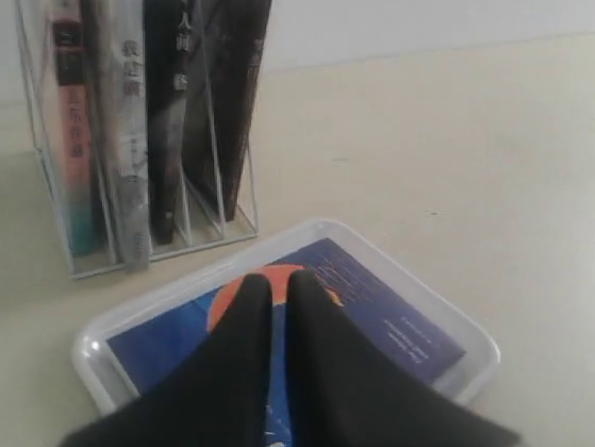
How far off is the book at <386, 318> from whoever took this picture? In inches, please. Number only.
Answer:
16.2
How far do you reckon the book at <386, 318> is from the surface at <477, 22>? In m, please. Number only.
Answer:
0.787
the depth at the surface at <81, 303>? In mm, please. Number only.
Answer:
384
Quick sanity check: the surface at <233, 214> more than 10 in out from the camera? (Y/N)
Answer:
Y
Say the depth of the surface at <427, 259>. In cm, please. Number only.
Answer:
49.0
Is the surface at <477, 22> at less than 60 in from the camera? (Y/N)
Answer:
Y
